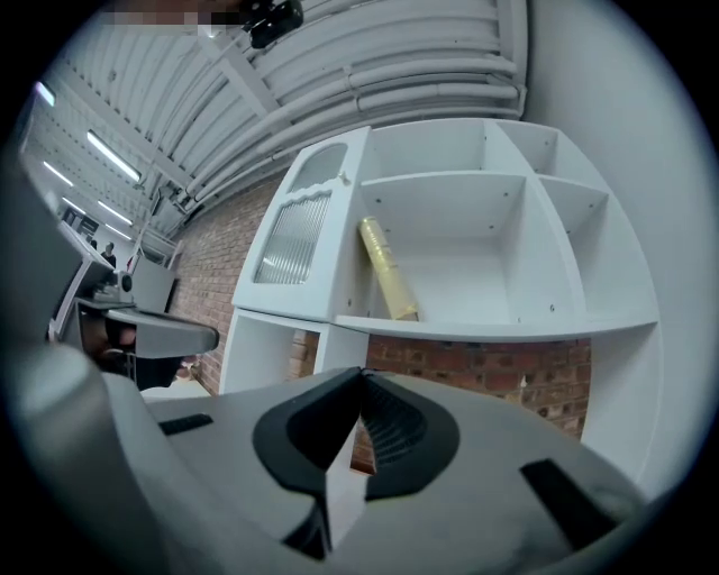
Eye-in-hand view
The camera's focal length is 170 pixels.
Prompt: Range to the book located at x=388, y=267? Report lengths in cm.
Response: About 29.7 centimetres.

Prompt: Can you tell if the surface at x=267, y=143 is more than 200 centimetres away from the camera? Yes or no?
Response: No

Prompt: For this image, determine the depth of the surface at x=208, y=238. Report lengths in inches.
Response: Roughly 56.2 inches.

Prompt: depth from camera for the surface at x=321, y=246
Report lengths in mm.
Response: Roughly 322 millimetres.

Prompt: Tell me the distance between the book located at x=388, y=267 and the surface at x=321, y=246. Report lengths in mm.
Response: I get 135 millimetres.

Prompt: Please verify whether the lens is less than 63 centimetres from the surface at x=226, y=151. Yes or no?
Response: No

